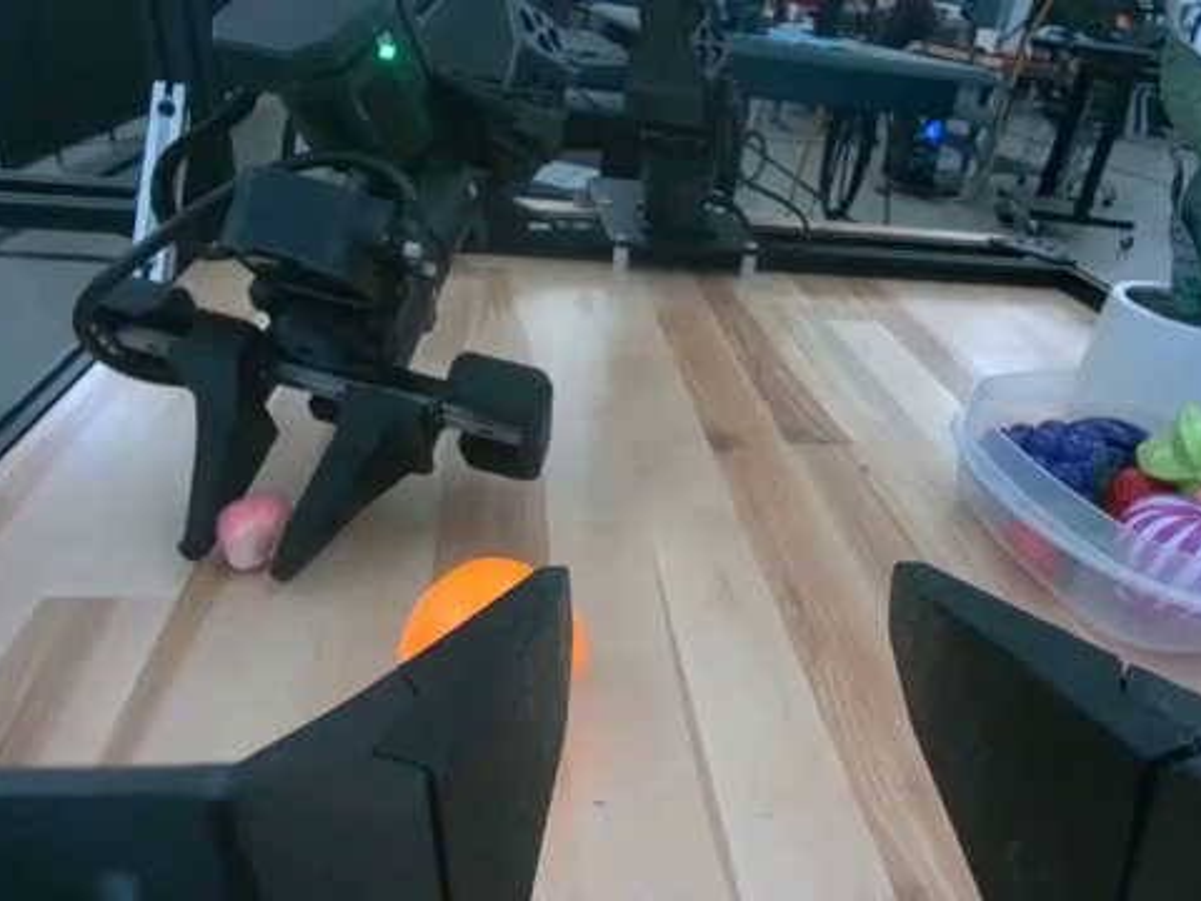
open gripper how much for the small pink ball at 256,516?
Around 2.1 cm, I'd say.
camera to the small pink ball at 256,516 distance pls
29.1 cm.
